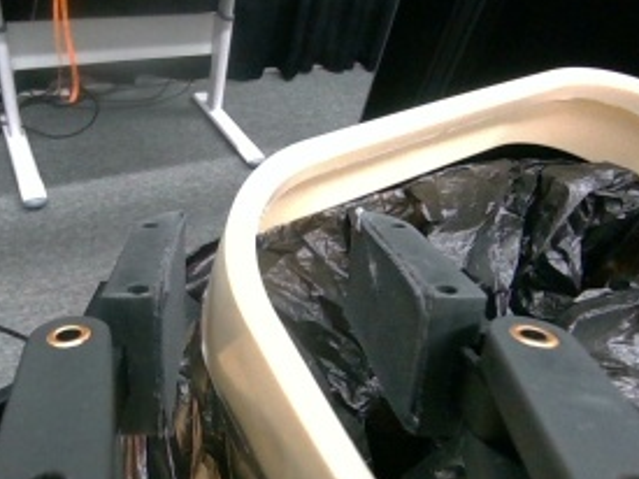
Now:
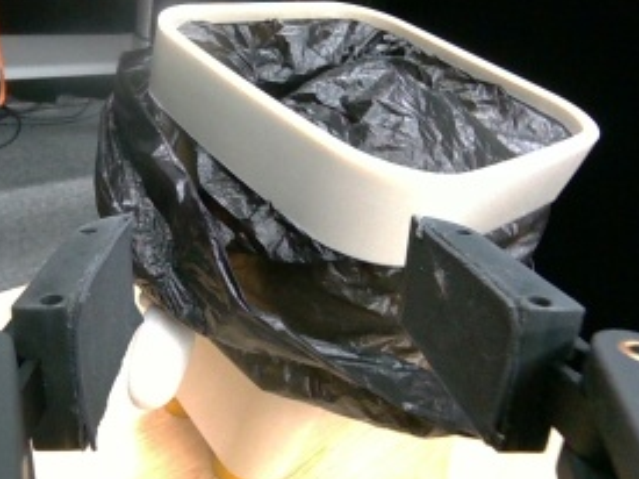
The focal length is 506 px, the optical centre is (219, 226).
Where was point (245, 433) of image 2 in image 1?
out of view
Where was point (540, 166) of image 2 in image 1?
out of view
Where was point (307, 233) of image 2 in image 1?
out of view
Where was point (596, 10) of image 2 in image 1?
out of view
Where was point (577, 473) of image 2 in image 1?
on the gripper
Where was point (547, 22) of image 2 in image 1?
out of view
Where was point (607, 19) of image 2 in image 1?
out of view
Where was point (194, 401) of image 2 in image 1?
out of view
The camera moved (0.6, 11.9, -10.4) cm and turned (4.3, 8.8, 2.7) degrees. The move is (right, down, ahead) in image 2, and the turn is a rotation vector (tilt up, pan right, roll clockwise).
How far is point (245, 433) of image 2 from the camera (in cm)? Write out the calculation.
Match in image 1: out of view, so can't triangulate
Depth: about 28.1 cm
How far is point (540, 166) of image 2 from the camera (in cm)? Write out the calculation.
Match in image 1: out of view, so can't triangulate
Depth: about 18.5 cm
